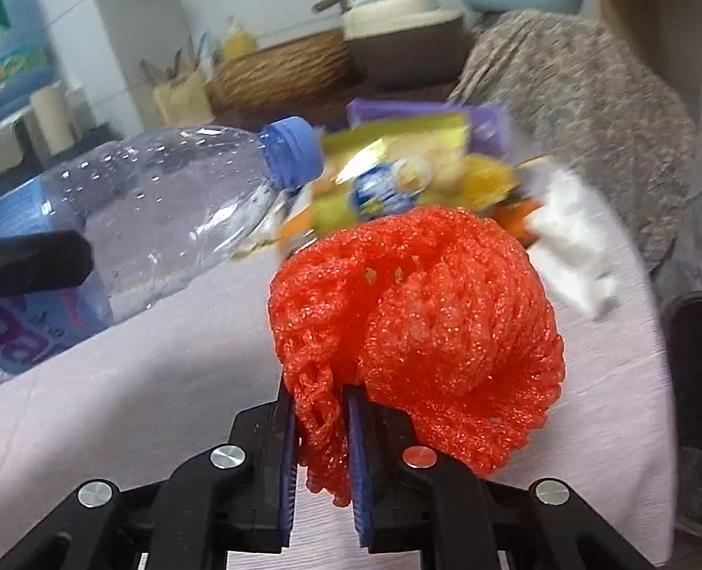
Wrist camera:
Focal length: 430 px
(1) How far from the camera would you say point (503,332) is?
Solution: I'd estimate 8.6 cm.
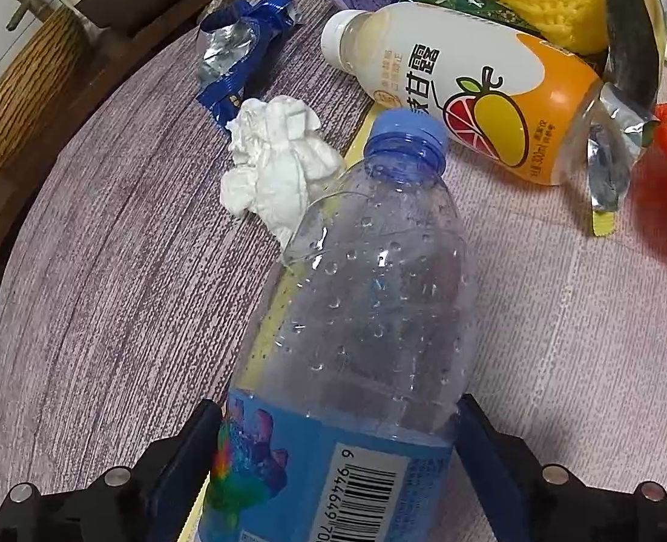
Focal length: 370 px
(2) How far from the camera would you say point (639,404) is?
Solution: I'd estimate 10.1 cm.
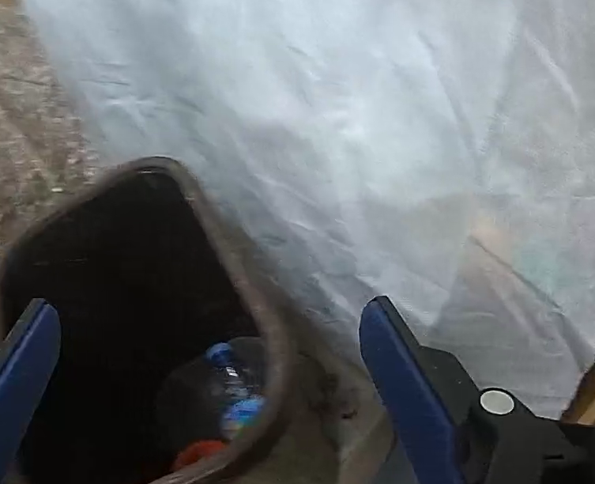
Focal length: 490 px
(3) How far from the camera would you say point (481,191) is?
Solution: I'd estimate 20.1 cm.
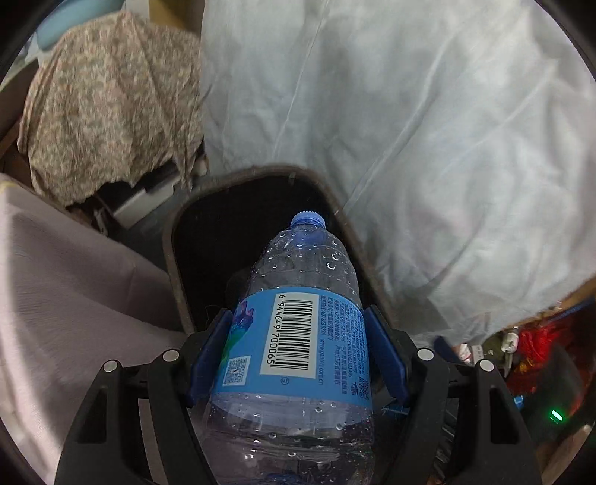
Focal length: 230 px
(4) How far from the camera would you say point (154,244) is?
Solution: I'd estimate 76.5 cm.
